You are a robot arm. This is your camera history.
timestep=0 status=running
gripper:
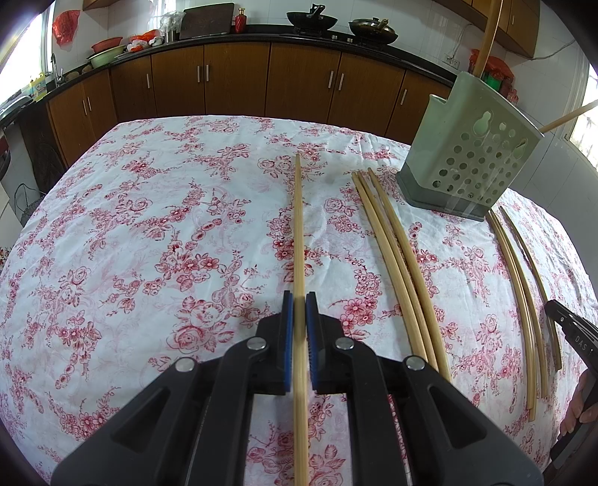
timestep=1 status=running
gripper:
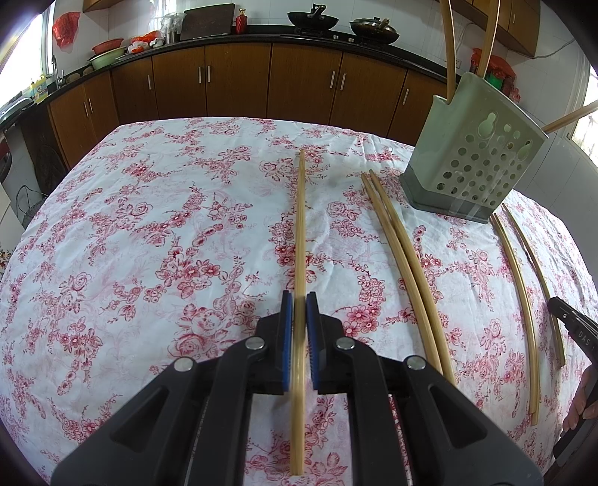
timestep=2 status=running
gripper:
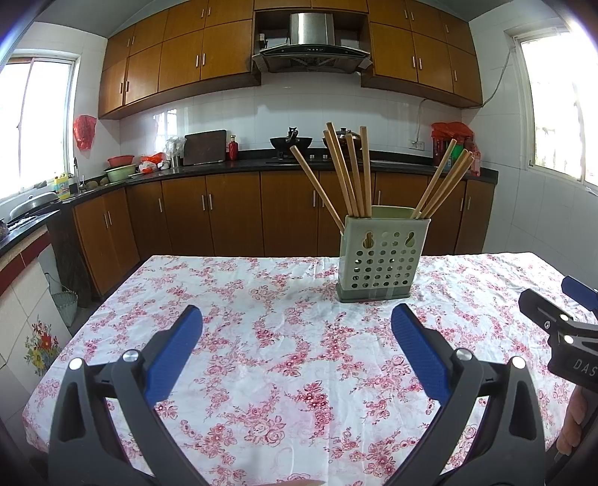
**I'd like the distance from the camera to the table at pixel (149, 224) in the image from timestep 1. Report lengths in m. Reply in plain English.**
The camera is 0.148 m from the table at pixel (149, 224) in the image from timestep 1.

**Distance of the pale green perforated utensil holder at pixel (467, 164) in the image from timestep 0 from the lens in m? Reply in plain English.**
The depth is 0.159 m.

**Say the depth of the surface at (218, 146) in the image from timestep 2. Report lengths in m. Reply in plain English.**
Roughly 1.746 m from the viewpoint.

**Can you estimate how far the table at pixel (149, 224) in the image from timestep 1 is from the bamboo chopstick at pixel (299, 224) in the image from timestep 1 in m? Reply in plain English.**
About 0.115 m apart.

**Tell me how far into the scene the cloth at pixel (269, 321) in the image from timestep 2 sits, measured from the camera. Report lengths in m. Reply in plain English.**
0.309 m.

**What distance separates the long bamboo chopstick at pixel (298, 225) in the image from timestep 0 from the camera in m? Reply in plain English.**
Around 0.162 m.

